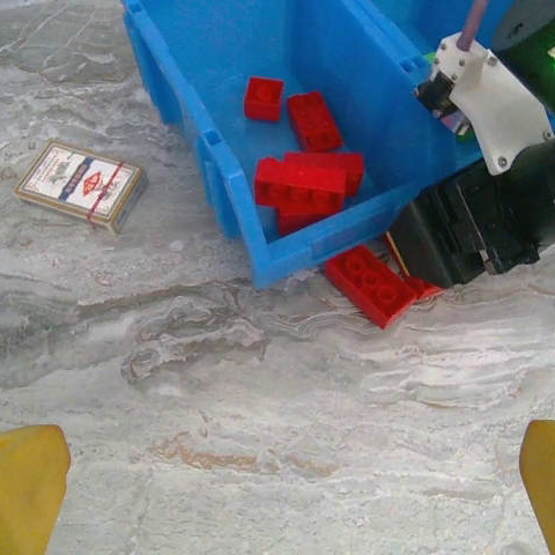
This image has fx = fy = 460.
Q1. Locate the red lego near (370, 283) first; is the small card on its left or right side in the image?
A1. Left

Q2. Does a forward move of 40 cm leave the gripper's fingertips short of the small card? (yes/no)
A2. No

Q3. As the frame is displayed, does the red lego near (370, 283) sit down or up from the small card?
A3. Down

